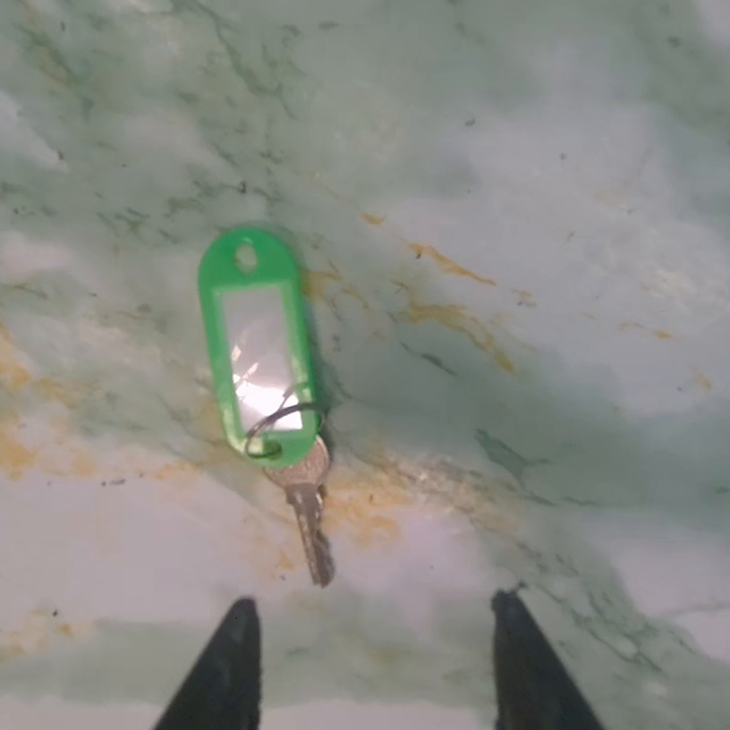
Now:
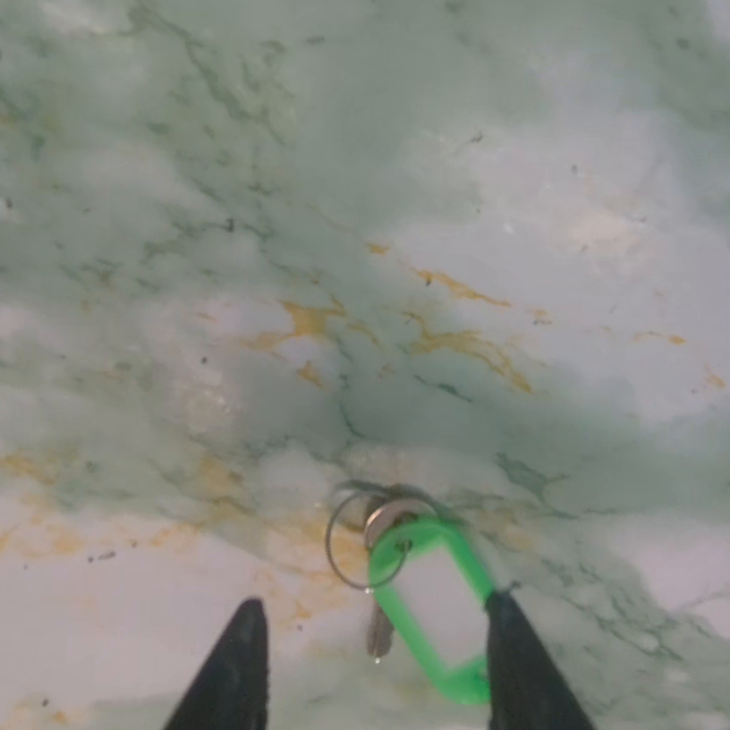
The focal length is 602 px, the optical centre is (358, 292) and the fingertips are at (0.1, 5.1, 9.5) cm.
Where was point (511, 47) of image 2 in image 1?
[505, 39]
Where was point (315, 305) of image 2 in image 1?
[313, 267]
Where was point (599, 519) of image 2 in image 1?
[578, 509]
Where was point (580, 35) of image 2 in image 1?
[572, 30]
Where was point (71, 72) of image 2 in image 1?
[119, 44]
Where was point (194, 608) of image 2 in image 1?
[188, 545]
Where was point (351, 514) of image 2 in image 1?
[336, 472]
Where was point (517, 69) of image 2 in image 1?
[511, 59]
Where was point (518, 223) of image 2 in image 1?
[506, 205]
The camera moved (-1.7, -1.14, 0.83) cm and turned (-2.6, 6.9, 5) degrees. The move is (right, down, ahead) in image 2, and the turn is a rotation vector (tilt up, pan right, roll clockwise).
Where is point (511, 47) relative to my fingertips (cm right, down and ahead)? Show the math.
Match in image 1: (505, 39)
Lens distortion: small
With the camera's turn undone = (505, 39) rotated by (2.6, -6.9, -5) degrees = (409, 3)
Parallax in x = 409 - 511 = -102 px
Pixels from centre = 409 - 358 = 51 px
Depth = (focal length * move right - pixels from centre * move ahead) / parallax = (602 * (-1.7) - 51 * 0.83) / (-102) = (-1023.4 - 42.33) / (-102) = -1065.73 / (-102) = 10.4 cm
Right of the camera ~ 2.6 cm
Down from the camera ~ -4.0 cm
Offset = (right, down, depth) - fingertips = (2.6, -4.0, 10.4) - (0.1, 5.1, 9.5) = (2.5, -9.1, 0.9) cm
Between the fingers? no
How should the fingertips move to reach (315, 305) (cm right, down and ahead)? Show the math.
Match in image 1: (313, 267)
Lens distortion: small
With the camera's turn undone = (313, 267) rotated by (2.6, -6.9, -5) degrees = (236, 246)
Parallax in x = 236 - 315 = -79 px
Pixels from centre = 236 - 358 = -122 px
Depth = (focal length * move right - pixels from centre * move ahead) / parallax = (602 * (-1.7) - (-122) * 0.83) / (-79) = (-1023.4 - (-101.26)) / (-79) = -922.14 / (-79) = 11.7 cm
Right of the camera = (x - centre x) * depth / focal length = (315 - 358) * 11.7 / 602 = -0.8 cm
Down from the camera = (y - centre y) * depth / focal length = (305 - 292) * 11.7 / 602 = 0.3 cm
Offset = (right, down, depth) - fingertips = (-0.8, 0.3, 11.7) - (0.1, 5.1, 9.5) = (-0.9, -4.8, 2.2) cm
Between the fingers? no
